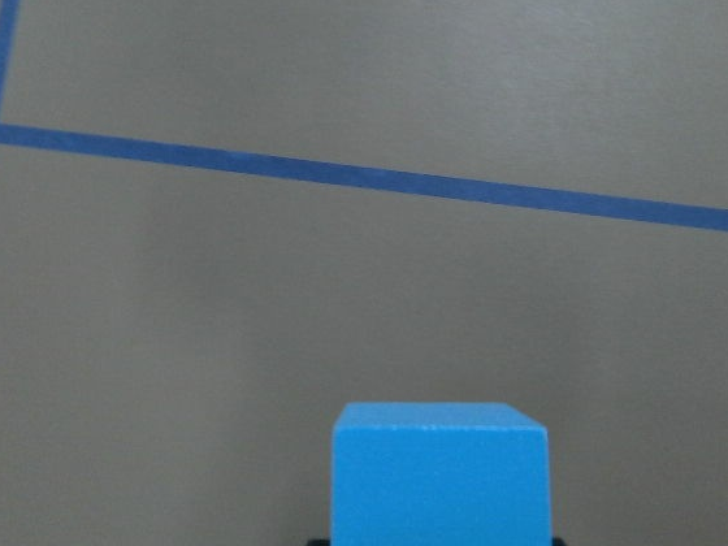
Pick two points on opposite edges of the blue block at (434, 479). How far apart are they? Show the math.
Actual span ≈ 4.7 cm
Edges: (333, 479), (547, 479)
Apparent span = 547 − 333 = 214 px
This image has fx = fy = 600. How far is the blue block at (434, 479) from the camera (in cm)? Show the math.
Distance = focal length × actual span ÷ apparent span = 600 × 4.7 ÷ 214 = 13.2 cm
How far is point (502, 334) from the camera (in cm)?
26.4
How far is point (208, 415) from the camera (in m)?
0.26
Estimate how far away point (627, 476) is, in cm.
25.4
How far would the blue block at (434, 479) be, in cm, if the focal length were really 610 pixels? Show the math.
Distance = focal length × actual span ÷ apparent span = 610 × 4.7 ÷ 214 = 13.4 cm
